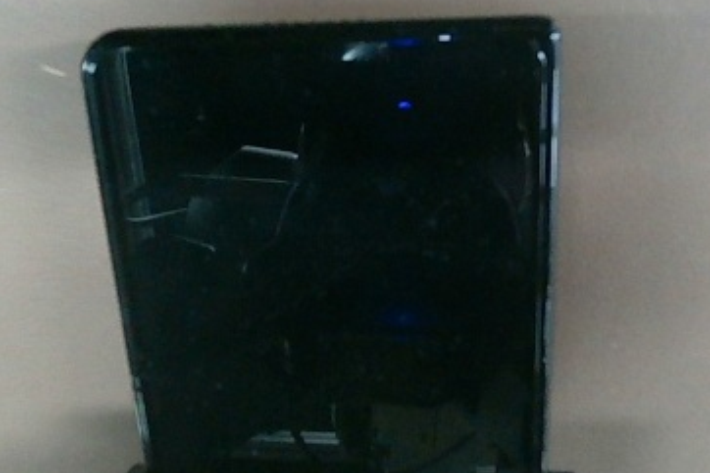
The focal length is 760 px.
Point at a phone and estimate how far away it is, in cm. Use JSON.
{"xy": [330, 191], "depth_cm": 11.6}
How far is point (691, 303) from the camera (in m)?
0.152
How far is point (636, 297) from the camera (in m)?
0.151
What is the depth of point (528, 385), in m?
0.126
